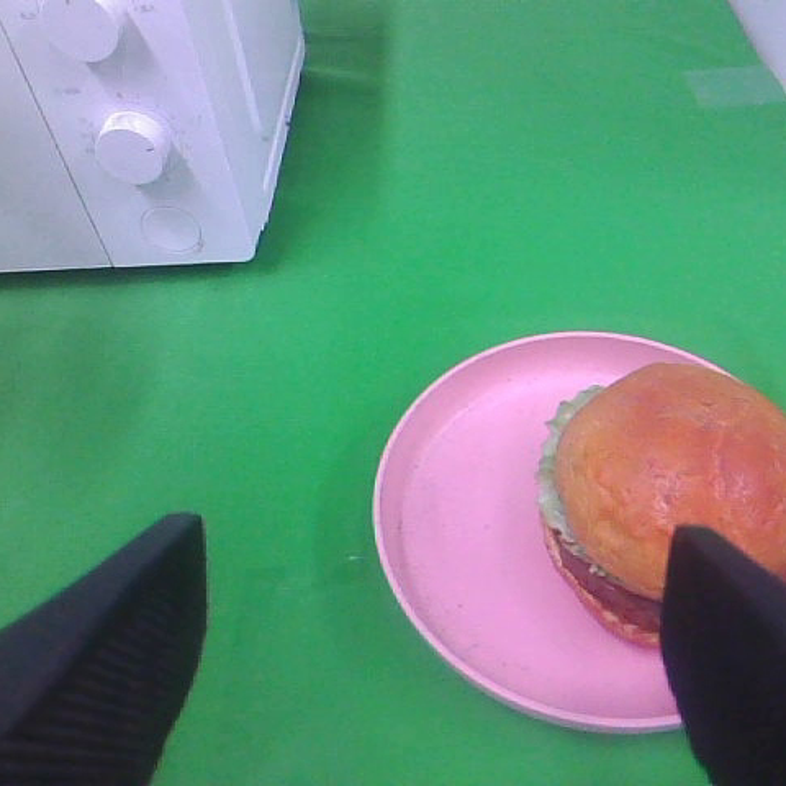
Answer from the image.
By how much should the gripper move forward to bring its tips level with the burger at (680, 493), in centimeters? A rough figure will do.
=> Approximately 17 centimeters.
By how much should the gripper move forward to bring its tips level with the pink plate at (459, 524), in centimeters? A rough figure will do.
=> Approximately 25 centimeters.
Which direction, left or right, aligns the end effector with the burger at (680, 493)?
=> My answer: right.
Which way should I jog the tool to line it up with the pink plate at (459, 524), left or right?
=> The pink plate at (459, 524)? right.
